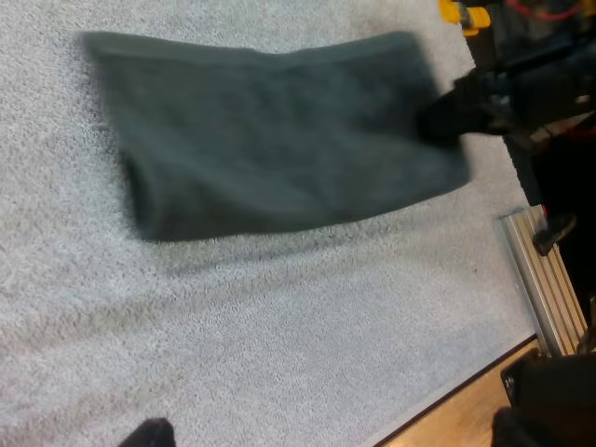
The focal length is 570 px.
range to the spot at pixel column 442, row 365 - 45.9 cm
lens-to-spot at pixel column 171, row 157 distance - 34.3 cm
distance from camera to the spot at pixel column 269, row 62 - 40.9 cm
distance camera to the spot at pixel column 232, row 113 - 38.5 cm
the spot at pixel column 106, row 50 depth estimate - 32.7 cm
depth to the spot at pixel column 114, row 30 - 32.9 cm
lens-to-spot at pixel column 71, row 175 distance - 29.5 cm
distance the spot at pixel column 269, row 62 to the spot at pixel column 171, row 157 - 11.5 cm
